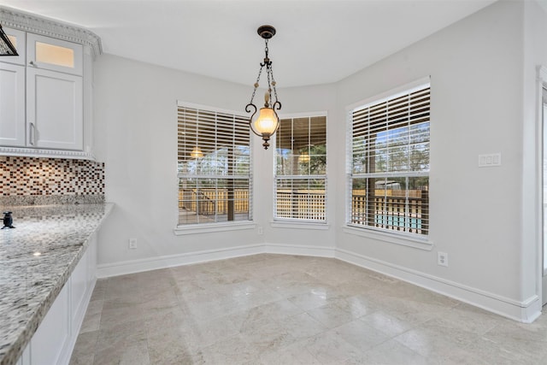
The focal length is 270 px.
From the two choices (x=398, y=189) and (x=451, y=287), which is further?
(x=398, y=189)

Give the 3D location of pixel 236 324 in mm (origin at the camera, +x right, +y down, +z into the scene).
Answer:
(-309, 1178, 2238)

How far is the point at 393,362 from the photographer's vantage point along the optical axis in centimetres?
177

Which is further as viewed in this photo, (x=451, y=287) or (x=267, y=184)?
(x=267, y=184)

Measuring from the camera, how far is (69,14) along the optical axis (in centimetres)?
261

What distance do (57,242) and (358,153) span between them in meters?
3.57

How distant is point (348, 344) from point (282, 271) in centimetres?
162

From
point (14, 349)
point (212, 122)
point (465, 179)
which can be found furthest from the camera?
point (212, 122)

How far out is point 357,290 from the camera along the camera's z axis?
2.95m

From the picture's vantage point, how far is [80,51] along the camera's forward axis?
289 cm

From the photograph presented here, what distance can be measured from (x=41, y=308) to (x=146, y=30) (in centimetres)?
304

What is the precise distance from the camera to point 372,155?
3725 mm

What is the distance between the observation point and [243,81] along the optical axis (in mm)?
4180

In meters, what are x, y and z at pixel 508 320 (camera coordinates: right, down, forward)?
(2.00, 1.18, 2.30)

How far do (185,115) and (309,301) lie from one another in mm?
2939

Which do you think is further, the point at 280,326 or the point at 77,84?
the point at 77,84

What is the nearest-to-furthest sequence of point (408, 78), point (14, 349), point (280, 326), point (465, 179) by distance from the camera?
point (14, 349)
point (280, 326)
point (465, 179)
point (408, 78)

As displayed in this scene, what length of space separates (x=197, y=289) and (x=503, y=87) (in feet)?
11.7

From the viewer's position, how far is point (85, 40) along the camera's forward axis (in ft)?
9.50

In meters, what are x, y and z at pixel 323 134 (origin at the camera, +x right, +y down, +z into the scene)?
(0.80, -0.77, 4.33)

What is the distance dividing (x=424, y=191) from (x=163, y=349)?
2.96 meters

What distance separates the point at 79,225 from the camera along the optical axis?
170 centimetres

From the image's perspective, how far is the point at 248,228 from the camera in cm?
436
